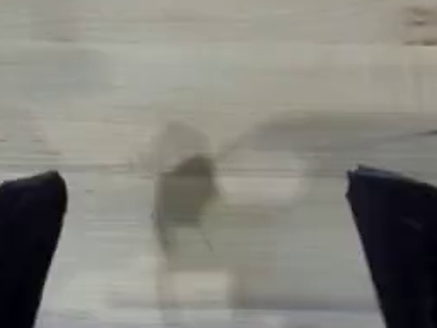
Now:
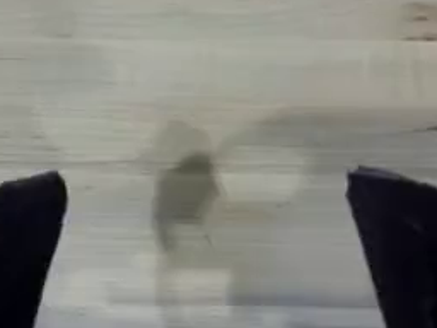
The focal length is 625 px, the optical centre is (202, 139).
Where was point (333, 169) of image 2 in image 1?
[334, 172]
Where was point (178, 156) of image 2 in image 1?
[178, 159]
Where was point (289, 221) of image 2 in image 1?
[289, 224]
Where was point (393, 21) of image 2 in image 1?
[393, 25]
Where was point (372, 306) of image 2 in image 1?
[373, 309]
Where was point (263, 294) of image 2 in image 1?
[264, 298]
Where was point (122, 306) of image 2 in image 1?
[122, 310]
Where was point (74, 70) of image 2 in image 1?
[75, 74]
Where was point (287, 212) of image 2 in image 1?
[287, 216]
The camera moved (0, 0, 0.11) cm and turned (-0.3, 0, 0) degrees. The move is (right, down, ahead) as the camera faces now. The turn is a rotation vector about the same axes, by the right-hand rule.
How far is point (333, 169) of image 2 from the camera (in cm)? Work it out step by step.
Match in image 1: (334, 172)
Lens distortion: small
With the camera's turn undone = (334, 172) rotated by (0.3, 0, 0) degrees = (334, 169)
Disparity in x = 334 - 333 = 1 px, too small to triangulate
Depth by eye ≈ 42.0 cm
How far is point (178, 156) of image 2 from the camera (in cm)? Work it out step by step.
Match in image 1: (178, 159)
Lens distortion: small
With the camera's turn undone = (178, 159) rotated by (0.3, 0, 0) degrees = (178, 156)
Disparity in x = 178 - 178 = 0 px, too small to triangulate
Depth by eye ≈ 42.4 cm
